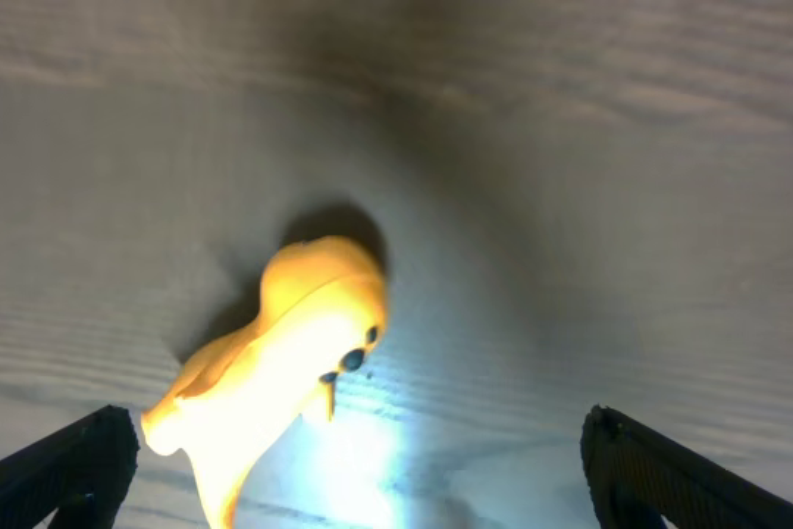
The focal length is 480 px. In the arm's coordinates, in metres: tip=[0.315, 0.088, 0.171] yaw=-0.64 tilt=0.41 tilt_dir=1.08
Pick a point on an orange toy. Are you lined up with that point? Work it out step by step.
Orange toy: pixel (256, 379)
Going straight down, the gripper lands at: (366, 326)
Gap right in the image: about -0.049 m
Gap up in the image: about -0.026 m
Image right, in the arm's axes = (cos(yaw), sin(yaw)) = (cos(-0.64), sin(-0.64)) = (0.802, -0.597)
Image up, in the arm's axes = (-sin(yaw), cos(yaw)) = (0.597, 0.802)
Move = gap right * image right + gap up * image up = -0.049 * (0.802, -0.597) + (-0.026) * (0.597, 0.802) = (-0.055, 0.008) m
Goal = tip + move = (0.315, 0.088) + (-0.055, 0.008) = (0.260, 0.096) m
Distance to move = sqrt((-0.055)^2 + 0.008^2) = 0.056 m
Lined up (within 0.02 m)? 0.056 >= 0.02, so no
